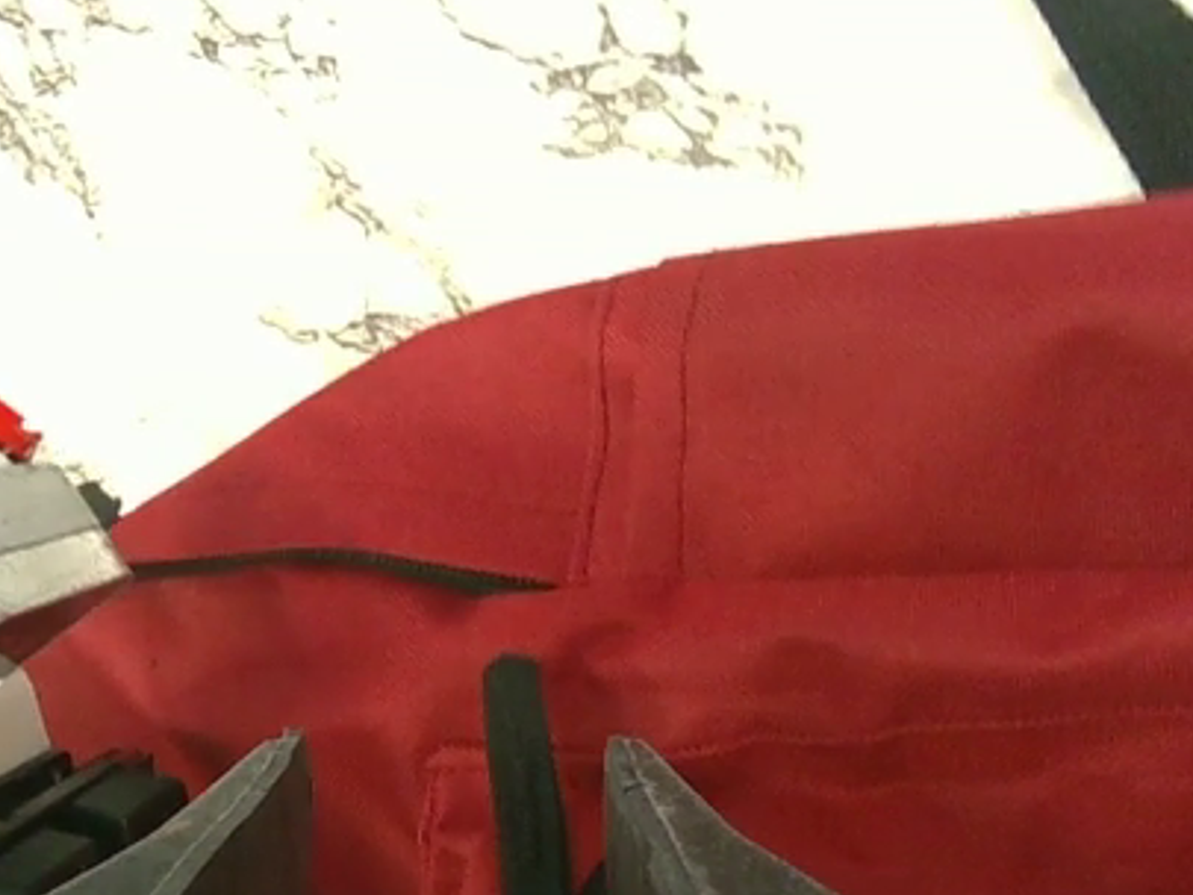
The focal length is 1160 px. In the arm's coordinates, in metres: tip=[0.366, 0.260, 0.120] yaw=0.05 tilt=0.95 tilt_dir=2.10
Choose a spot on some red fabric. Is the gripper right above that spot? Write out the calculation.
Red fabric: pixel (991, 549)
Spot straight below the gripper: (629, 713)
Gap right in the picture: about 0.053 m
Gap up in the picture: about 0.026 m
Picture right, in the arm's axes = (cos(yaw), sin(yaw)) = (cos(0.05), sin(0.05)) = (0.999, 0.050)
Picture up, in the arm's axes = (-sin(yaw), cos(yaw)) = (-0.050, 0.999)
Move = gap right * picture right + gap up * picture up = 0.053 * (0.999, 0.050) + 0.026 * (-0.050, 0.999) = (0.052, 0.029) m
Target = tip + move = (0.366, 0.260) + (0.052, 0.029) = (0.418, 0.289) m
Length of the move = sqrt(0.052^2 + 0.029^2) = 0.060 m
Lined up (within 0.02 m)? 0.060 >= 0.02, so no
